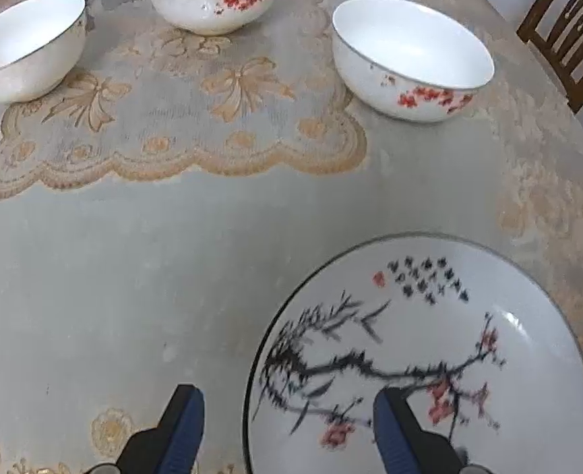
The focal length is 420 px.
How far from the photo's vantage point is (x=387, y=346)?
19.2cm

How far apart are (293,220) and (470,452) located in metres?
0.17

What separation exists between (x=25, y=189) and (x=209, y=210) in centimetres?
14.1

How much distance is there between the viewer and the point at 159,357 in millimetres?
204

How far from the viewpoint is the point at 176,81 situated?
1.039 ft

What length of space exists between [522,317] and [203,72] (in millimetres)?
297

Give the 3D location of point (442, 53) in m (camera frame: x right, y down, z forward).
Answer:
(0.128, -0.160, 0.313)

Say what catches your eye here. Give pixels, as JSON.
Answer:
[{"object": "lace-covered table", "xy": [100, 268]}]

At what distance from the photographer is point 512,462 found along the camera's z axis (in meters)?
0.16

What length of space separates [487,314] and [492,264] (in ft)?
0.09

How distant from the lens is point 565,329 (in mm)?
179

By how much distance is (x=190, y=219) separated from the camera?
0.25 meters

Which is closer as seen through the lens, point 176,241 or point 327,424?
point 327,424

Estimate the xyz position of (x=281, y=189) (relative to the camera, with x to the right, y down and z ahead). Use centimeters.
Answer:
(-0.6, -3.1, 26.6)

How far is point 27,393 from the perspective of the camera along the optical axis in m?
0.18

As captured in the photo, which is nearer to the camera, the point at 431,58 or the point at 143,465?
the point at 143,465

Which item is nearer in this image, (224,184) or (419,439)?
(419,439)

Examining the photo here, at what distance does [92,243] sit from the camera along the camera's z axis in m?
0.23
